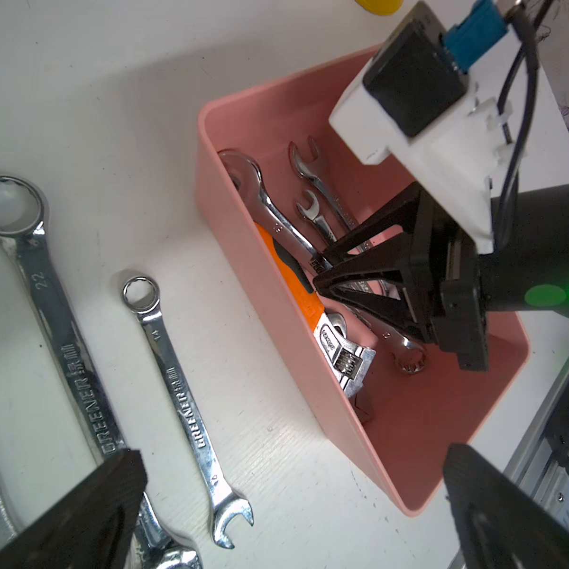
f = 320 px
left/right shift for the storage box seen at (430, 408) (meters)	0.098 to the right
the storage box approach depth from the jaw tips (meters)	0.108
